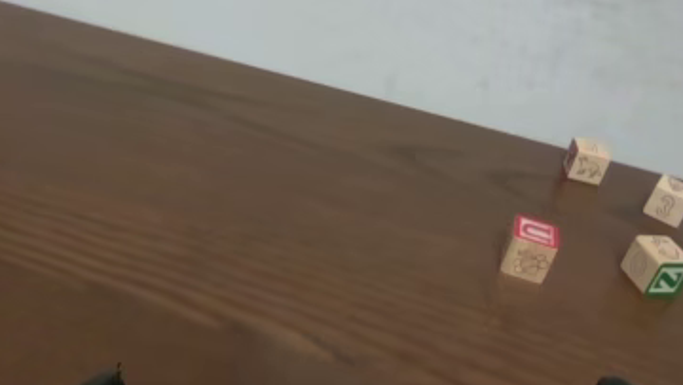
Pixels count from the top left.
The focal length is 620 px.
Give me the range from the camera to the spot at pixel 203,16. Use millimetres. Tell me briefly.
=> The spot at pixel 203,16 lies at roughly 618mm from the camera.
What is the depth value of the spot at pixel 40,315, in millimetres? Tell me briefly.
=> From where the picture was taken, the spot at pixel 40,315 is about 318mm away.
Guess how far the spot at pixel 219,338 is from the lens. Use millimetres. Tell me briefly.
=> The spot at pixel 219,338 lies at roughly 326mm from the camera.
